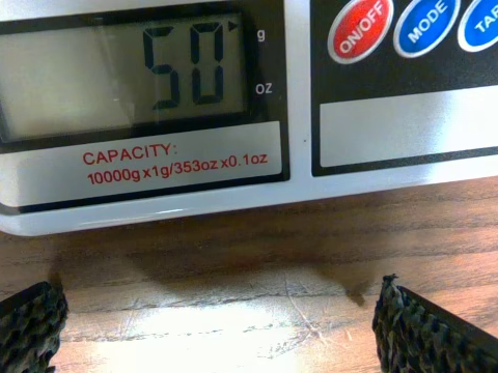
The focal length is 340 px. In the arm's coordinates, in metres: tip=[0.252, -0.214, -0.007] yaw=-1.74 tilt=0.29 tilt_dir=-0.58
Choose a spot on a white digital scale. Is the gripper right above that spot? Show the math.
White digital scale: at (130, 112)
Going straight down, the gripper lands at: (215, 292)
Gap right in the picture ≈ -0.020 m
Gap up in the picture ≈ 0.053 m
Picture right, in the arm's axes = (cos(yaw), sin(yaw)) = (cos(-1.74), sin(-1.74)) = (-0.168, -0.986)
Picture up, in the arm's axes = (-sin(yaw), cos(yaw)) = (0.986, -0.168)
Move = gap right × picture right + gap up × picture up = -0.020 × (-0.168, -0.986) + 0.053 × (0.986, -0.168) = (0.056, 0.011) m
Target = tip + move = (0.252, -0.214) + (0.056, 0.011) = (0.308, -0.203) m
Length of the move = √(0.056² + 0.011²) = 0.057 m
Lined up (within 0.02 m)? 0.057 ≥ 0.02, so no
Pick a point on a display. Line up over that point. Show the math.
Display: at (84, 79)
Going straight down, the gripper lands at: (215, 292)
Gap right in the picture ≈ -0.029 m
Gap up in the picture ≈ 0.059 m
Picture right, in the arm's axes = (cos(yaw), sin(yaw)) = (cos(-1.74), sin(-1.74)) = (-0.168, -0.986)
Picture up, in the arm's axes = (-sin(yaw), cos(yaw)) = (0.986, -0.168)
Move = gap right × picture right + gap up × picture up = -0.029 × (-0.168, -0.986) + 0.059 × (0.986, -0.168) = (0.063, 0.019) m
Target = tip + move = (0.252, -0.214) + (0.063, 0.019) = (0.315, -0.195) m
Length of the move = √(0.063² + 0.019²) = 0.066 m
Lined up before moving (within 0.02 m)? 0.066 ≥ 0.02, so no
